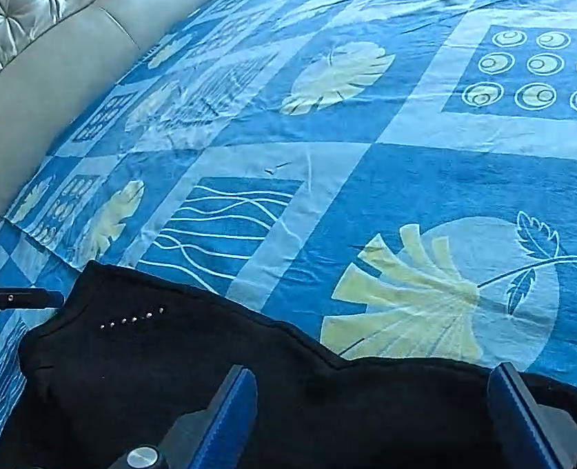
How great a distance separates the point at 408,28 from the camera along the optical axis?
16.79 inches

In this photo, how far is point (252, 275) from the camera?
286 mm

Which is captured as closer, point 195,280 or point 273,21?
point 195,280

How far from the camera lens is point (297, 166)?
0.343m

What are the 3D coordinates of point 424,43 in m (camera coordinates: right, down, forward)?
(0.130, -0.200, 0.387)

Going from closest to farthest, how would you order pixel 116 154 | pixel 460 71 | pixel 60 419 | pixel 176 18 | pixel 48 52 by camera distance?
pixel 60 419 < pixel 460 71 < pixel 116 154 < pixel 48 52 < pixel 176 18

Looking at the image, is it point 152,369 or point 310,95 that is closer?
point 152,369

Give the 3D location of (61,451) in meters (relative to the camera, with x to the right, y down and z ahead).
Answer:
(-0.171, 0.146, 0.241)

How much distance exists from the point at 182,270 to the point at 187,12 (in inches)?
43.09

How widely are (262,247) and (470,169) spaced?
152mm

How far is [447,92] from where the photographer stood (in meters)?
0.315

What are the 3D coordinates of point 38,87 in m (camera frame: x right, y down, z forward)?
(-0.663, -0.378, 0.906)

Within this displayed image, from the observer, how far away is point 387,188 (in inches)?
10.89

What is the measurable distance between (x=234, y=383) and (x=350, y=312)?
125 millimetres

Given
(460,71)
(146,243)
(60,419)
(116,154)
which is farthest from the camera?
(116,154)

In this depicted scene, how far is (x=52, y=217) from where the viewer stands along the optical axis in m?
0.646

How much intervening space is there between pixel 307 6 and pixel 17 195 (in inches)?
31.34

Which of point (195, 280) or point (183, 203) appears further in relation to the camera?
point (183, 203)

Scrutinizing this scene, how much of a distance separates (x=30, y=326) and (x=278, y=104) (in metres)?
0.401

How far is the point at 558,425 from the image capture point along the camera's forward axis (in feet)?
0.232

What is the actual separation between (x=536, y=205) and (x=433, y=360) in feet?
0.365

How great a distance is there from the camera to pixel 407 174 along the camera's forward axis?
0.904ft

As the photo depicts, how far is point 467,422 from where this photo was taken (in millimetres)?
143
